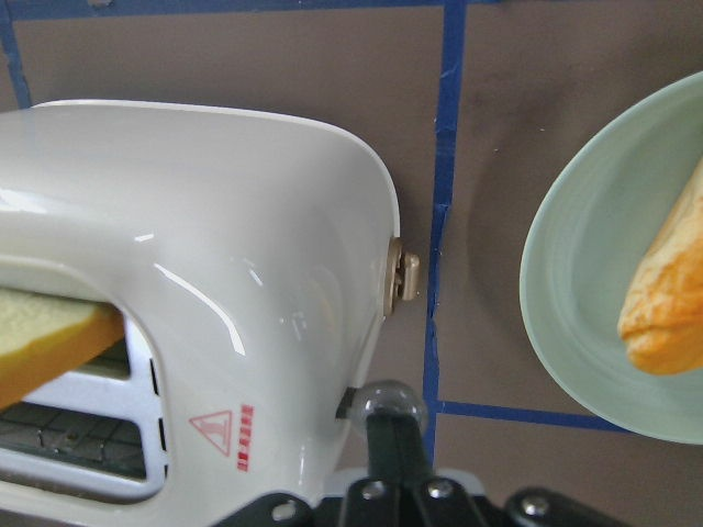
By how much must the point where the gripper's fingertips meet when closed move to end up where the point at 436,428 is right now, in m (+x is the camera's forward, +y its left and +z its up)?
(0.177, -0.041, -0.052)

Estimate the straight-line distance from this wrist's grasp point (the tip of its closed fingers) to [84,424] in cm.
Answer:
11.1

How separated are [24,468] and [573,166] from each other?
255mm

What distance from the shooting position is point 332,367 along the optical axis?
15.3cm

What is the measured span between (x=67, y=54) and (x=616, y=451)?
1.316 feet

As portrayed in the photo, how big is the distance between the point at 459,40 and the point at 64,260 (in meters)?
0.195

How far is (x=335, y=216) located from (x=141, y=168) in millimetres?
64

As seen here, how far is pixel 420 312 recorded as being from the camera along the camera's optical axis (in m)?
0.303

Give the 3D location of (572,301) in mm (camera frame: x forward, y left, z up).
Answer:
(277, -117, -23)

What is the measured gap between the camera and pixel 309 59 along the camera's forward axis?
256 millimetres

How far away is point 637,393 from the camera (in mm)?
283

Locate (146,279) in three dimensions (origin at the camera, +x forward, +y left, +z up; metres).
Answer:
(0.133, 0.055, -0.005)

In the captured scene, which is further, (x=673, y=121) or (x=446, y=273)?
(x=446, y=273)

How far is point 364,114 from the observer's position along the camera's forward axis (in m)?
0.262

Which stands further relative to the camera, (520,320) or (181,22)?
(520,320)

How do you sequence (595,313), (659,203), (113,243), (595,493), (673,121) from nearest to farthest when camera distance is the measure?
(113,243) < (673,121) < (659,203) < (595,313) < (595,493)

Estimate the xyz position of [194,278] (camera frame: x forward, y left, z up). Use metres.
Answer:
(0.132, 0.042, -0.005)

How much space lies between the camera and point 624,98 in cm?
23.7

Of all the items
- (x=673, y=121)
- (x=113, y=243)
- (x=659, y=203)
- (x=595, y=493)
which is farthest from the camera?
(x=595, y=493)

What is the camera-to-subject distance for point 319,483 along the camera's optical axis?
15.5cm

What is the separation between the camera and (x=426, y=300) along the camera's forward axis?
0.982 feet

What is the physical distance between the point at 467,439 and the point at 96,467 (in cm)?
23.4

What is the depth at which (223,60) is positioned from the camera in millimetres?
265

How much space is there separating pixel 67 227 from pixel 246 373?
63mm

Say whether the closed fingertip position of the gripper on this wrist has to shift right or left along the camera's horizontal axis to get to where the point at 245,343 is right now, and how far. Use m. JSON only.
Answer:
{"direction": "left", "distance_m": 0.041}

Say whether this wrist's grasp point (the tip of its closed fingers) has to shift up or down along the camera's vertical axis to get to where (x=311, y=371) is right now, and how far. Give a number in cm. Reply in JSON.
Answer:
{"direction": "up", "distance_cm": 2.9}

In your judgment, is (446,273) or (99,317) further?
(446,273)
